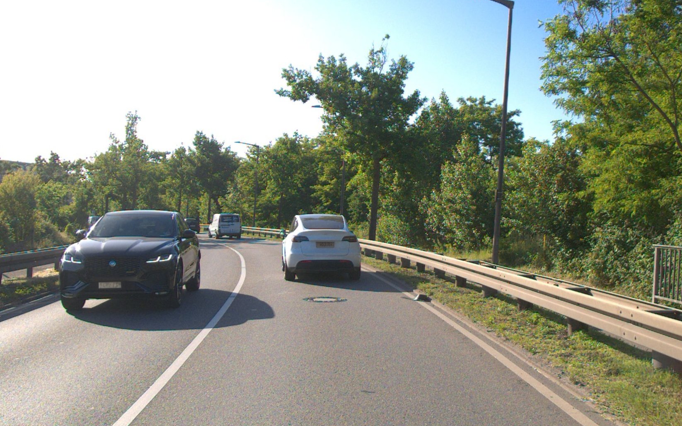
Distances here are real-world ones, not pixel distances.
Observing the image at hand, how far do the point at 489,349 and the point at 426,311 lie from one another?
3256 millimetres

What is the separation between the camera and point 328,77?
27983 mm

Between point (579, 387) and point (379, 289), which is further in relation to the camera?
point (379, 289)

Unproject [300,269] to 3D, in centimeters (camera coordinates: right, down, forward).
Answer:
(-95, 129, 1588)

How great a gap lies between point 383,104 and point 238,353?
19.1 metres

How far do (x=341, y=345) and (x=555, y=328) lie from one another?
2655 mm

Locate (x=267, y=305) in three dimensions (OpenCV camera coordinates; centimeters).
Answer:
(-132, 158, 1199)

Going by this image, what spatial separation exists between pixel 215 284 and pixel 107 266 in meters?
4.39

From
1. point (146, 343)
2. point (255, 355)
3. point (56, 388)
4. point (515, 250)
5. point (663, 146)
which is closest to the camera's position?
point (56, 388)

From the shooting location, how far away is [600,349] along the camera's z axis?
7043mm

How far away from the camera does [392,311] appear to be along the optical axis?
1115cm

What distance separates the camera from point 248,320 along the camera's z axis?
33.1ft

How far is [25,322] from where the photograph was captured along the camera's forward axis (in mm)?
10095

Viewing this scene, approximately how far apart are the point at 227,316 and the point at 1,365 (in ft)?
12.5

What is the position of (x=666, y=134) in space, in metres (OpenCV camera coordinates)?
(7.26, -1.67, 14.69)

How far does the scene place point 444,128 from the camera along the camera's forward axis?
38.3 meters

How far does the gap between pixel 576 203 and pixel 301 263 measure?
7293 millimetres

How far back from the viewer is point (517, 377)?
6.44 metres

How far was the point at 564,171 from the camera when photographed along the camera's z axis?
61.4ft

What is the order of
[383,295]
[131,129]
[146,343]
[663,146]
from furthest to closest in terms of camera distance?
[131,129] → [663,146] → [383,295] → [146,343]

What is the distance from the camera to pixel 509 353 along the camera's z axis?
24.8 feet

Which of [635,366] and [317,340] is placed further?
[317,340]

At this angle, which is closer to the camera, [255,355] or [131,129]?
[255,355]
